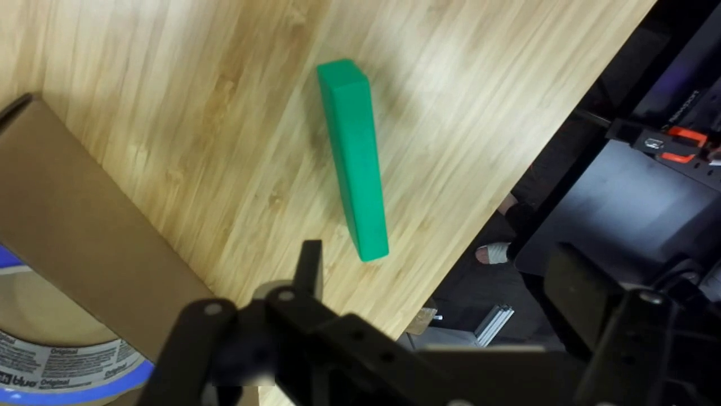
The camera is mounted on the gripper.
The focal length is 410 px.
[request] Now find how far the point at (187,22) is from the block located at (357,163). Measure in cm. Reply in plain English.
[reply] approx 7.9 centimeters
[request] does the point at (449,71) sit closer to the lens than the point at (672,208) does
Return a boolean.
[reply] True
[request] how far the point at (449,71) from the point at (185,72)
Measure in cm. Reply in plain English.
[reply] Around 11.1 centimeters, point to point.
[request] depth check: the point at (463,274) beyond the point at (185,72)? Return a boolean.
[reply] True
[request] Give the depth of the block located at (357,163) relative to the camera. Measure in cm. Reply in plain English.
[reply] The block located at (357,163) sits about 16.3 centimeters away.
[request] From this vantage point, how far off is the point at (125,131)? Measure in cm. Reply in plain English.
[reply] I'd estimate 16.3 centimeters.
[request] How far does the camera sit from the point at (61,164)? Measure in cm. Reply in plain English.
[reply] That's 14.8 centimeters.
